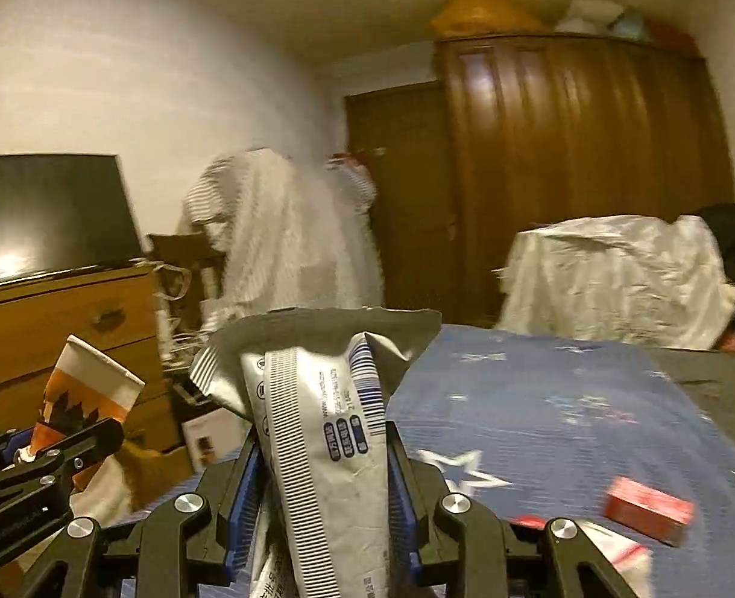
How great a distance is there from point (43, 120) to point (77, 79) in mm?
238

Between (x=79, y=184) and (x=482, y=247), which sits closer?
(x=79, y=184)

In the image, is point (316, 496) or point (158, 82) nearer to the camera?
point (316, 496)

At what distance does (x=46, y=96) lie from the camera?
31.93 inches

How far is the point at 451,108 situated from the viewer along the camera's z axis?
197.6 cm

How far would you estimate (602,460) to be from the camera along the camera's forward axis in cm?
45.7

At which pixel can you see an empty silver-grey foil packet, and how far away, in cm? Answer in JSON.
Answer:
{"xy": [330, 470], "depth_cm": 8.9}

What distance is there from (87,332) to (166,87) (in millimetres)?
1239

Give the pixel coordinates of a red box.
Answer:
(649, 510)

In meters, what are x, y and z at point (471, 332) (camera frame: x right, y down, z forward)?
(0.358, 0.109, 1.238)

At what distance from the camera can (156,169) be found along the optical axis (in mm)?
1321

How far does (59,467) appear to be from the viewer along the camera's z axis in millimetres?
102

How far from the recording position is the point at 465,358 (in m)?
0.967

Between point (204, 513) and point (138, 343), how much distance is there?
1.005 metres

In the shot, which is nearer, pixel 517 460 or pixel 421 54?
pixel 517 460

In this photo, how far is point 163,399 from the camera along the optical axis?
94.7cm

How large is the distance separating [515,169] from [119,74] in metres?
1.995

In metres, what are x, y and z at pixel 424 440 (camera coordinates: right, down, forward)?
(0.094, 0.219, 0.552)

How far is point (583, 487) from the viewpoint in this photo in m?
0.400
